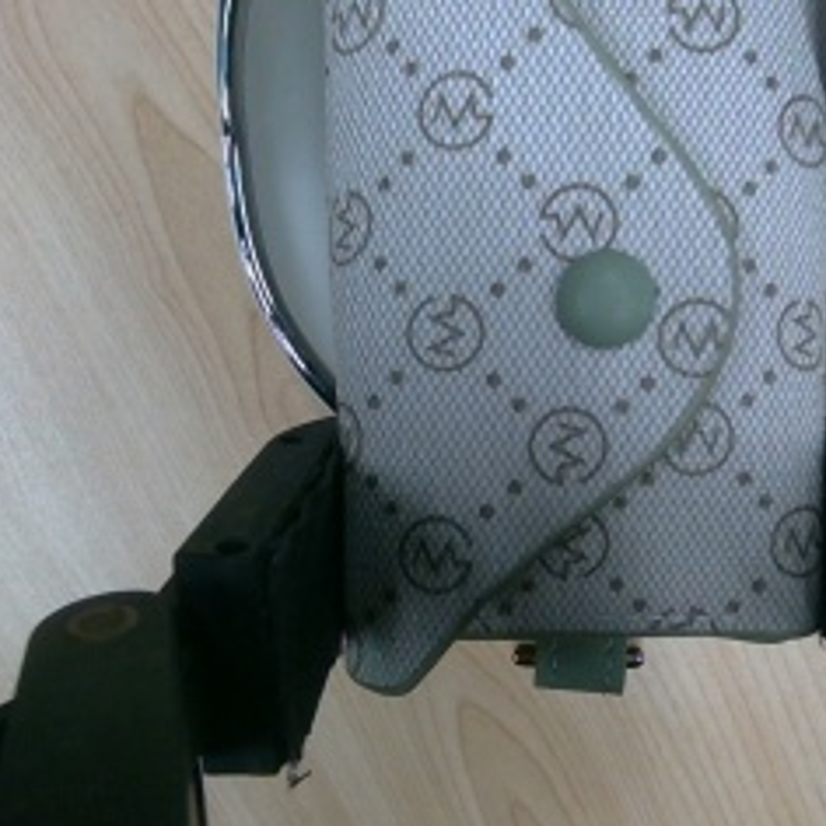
Where along the depth axis is the snap button, counting from the camera?
[A] 4.0 cm [B] 8.0 cm
B
Teleop here, how wide is the snap button so I can set the jaws?
1.1 cm
Report the depth value at the grey patterned key pouch.
[A] 8.1 cm [B] 15.0 cm [C] 27.6 cm [D] 4.4 cm
A
